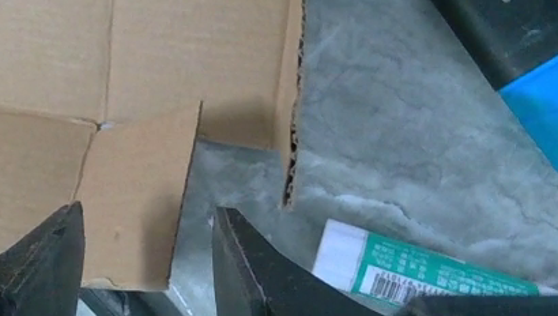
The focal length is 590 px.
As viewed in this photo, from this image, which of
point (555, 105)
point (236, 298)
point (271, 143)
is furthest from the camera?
point (271, 143)

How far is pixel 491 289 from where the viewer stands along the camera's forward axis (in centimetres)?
18.2

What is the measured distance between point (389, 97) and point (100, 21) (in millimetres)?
100

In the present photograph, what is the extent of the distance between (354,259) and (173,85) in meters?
0.08

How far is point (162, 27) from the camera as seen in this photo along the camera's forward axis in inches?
7.70

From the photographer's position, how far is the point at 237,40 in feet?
0.63

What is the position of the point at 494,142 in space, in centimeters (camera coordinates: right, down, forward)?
(6.4, -0.5, 19.4)

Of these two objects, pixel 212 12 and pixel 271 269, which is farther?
pixel 212 12

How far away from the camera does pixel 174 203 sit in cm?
16.1

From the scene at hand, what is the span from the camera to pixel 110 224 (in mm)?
174

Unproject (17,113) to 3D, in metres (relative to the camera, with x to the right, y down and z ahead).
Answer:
(-0.098, -0.017, 0.209)

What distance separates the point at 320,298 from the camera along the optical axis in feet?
0.29

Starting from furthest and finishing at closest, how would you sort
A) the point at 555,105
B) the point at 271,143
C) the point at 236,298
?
the point at 271,143, the point at 555,105, the point at 236,298

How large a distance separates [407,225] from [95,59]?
11.8 centimetres

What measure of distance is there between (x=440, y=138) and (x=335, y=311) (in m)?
0.12

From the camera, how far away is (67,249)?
117 millimetres

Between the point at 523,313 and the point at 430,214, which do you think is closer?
the point at 523,313

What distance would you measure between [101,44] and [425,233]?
0.12 meters

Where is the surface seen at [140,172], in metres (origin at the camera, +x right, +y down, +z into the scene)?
(-0.042, 0.004, 0.177)

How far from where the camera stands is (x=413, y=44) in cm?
19.6

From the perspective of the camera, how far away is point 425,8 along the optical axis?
0.20m

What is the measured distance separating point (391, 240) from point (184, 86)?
8.3 cm

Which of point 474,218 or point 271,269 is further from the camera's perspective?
point 474,218
